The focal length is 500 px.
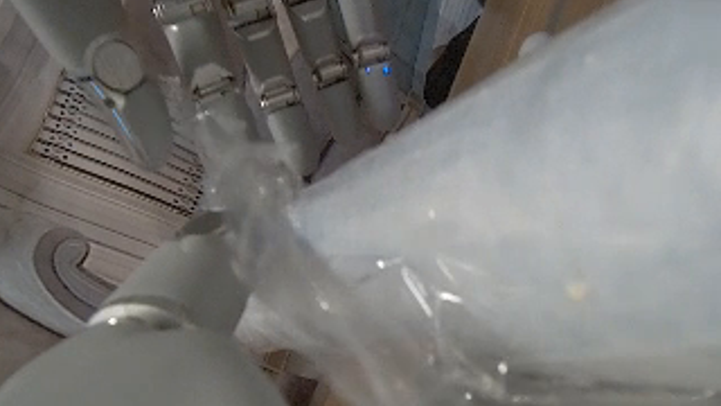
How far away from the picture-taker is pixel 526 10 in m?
0.55

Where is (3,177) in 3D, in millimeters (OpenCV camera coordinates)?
(-355, -19, 567)

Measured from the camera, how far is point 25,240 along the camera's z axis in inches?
21.97

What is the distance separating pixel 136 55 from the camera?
0.15 meters

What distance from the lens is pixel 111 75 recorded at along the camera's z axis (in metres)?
0.15

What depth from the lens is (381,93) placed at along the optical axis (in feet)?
0.69

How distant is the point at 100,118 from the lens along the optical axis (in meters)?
0.60

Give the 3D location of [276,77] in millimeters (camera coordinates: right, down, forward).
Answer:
(-30, -42, 202)

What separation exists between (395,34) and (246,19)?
0.57 m

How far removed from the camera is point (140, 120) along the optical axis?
15.6cm

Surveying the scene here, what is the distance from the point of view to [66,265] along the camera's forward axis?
0.56 metres

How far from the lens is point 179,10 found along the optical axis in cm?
17.6

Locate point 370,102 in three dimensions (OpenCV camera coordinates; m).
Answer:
(0.006, -0.036, 0.211)

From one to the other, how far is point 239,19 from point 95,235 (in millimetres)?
453
